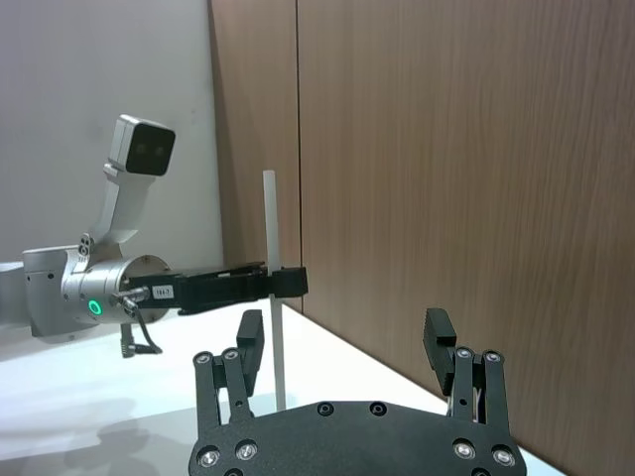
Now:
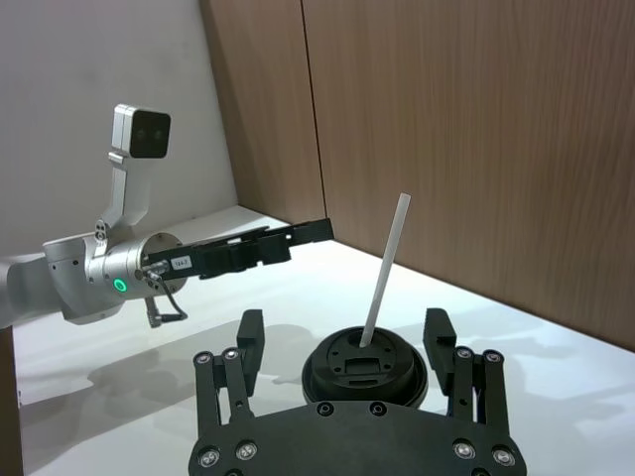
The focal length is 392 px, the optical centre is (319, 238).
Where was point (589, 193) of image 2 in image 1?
[550, 309]
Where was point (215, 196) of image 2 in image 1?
[201, 256]
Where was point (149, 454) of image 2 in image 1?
out of view
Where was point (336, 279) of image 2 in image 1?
[298, 360]
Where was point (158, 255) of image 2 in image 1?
moved
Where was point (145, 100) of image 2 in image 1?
hidden
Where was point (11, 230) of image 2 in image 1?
out of view
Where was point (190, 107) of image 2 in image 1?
[189, 168]
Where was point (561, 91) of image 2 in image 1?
[522, 204]
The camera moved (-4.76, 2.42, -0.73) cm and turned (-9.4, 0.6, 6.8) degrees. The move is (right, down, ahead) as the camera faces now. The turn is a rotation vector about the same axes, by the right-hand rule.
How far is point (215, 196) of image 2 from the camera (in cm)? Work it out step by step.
In image 1: (201, 256)
Lens distortion: small
With the camera's turn undone = (201, 256) rotated by (9.4, -0.6, -6.8) degrees = (195, 206)
Parallax in x = 195 − 215 = -20 px
Pixels from centre = 195 − 319 = -124 px
Depth = (focal length × move right − pixels from centre × move ahead) ÷ parallax = (392 × (-4.76) − (-124) × (-0.73)) ÷ (-20) = (-1865.92 − 90.52) ÷ (-20) = -1956.44 ÷ (-20) = 97.8 cm
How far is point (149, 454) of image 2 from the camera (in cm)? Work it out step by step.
In image 1: out of view, so can't triangulate
Estimated depth ≈ 35.6 cm
